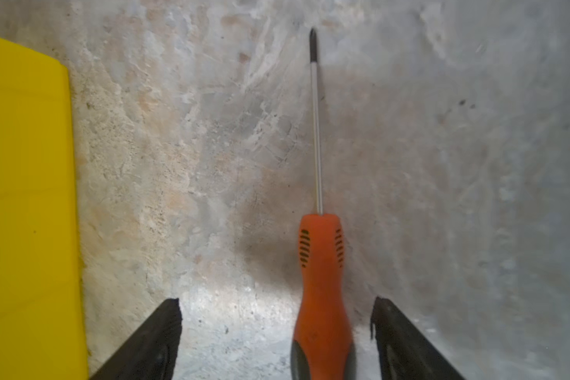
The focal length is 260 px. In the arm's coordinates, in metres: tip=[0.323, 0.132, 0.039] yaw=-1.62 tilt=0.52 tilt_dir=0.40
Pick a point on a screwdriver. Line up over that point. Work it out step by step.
Screwdriver: at (323, 355)
Spot straight below the gripper: (289, 275)
Offset right in the image ~ 0.017 m
Offset up in the image ~ -0.018 m
Image right, in the arm's axes = (cos(yaw), sin(yaw)) = (cos(-1.62), sin(-1.62)) = (-0.049, -0.999)
Image up, in the arm's axes = (-sin(yaw), cos(yaw)) = (0.999, -0.049)
Move = offset right * image right + offset up * image up = 0.017 * (-0.049, -0.999) + (-0.018) * (0.999, -0.049) = (-0.019, -0.016) m
Goal = tip + move = (0.323, 0.132) + (-0.019, -0.016) = (0.304, 0.116) m
Distance to move = sqrt((-0.019)**2 + (-0.016)**2) = 0.025 m
Lined up before the move (within 0.02 m)? 0.025 >= 0.02, so no
